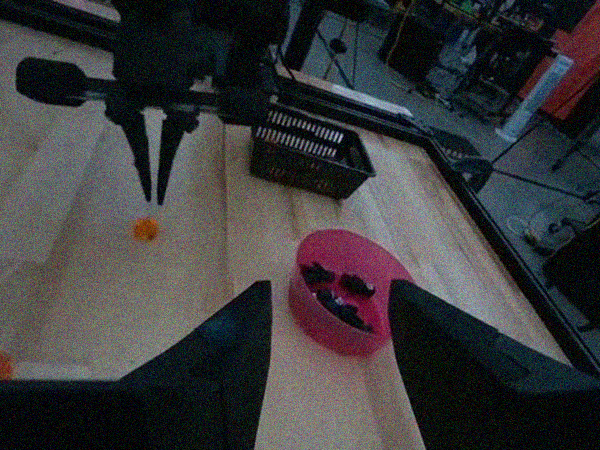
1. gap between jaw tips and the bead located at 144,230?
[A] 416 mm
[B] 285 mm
[B] 285 mm
